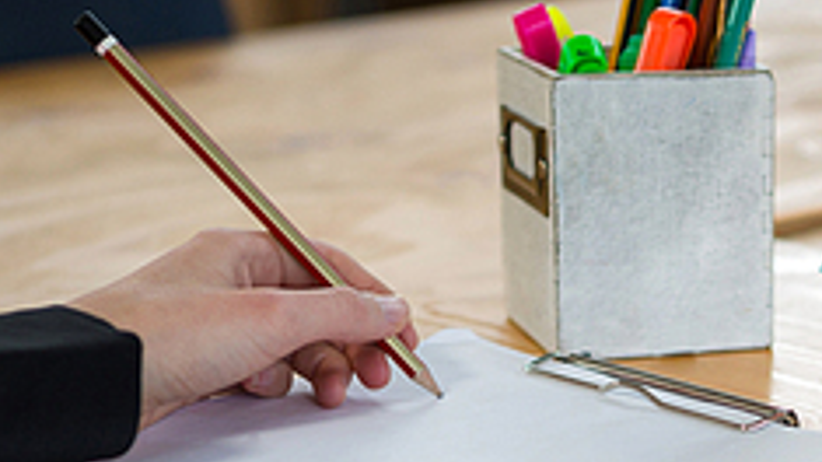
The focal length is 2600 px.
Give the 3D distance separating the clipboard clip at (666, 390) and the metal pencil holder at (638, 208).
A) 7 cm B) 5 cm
A)
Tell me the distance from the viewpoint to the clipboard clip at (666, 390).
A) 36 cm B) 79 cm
B)
